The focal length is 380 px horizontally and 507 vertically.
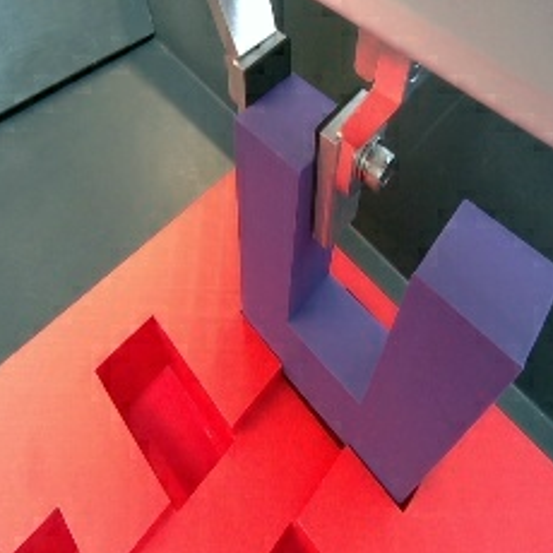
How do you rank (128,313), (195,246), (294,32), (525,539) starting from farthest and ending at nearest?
(294,32)
(195,246)
(128,313)
(525,539)

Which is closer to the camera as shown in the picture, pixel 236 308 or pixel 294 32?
pixel 236 308

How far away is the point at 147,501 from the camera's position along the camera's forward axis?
0.515ft

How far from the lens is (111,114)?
33.8 cm

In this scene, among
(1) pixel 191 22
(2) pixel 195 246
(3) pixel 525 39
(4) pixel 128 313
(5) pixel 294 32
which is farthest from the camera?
(1) pixel 191 22

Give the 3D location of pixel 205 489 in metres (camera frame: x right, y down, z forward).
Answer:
(-0.032, 0.072, 0.169)

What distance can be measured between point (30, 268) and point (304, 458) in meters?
0.218

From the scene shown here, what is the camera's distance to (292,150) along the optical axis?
12.1 cm

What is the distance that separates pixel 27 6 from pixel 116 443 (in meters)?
0.332

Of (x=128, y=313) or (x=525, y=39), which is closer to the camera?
(x=525, y=39)

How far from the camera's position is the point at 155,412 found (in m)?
0.220

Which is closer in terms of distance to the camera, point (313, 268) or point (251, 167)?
point (251, 167)

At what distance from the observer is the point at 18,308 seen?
0.250 m

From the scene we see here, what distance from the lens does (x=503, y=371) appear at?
0.092m

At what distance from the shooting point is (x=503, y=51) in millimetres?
61

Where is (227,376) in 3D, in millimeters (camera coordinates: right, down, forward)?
(-24, 36, 183)

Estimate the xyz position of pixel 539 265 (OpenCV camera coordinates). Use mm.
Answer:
(73, -2, 103)

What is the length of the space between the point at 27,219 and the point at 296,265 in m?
0.241

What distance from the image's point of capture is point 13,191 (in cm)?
29.3

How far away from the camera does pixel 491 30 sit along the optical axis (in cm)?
6.1

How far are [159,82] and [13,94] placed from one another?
0.418 feet

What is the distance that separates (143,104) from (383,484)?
314mm

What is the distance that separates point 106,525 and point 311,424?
9.4cm
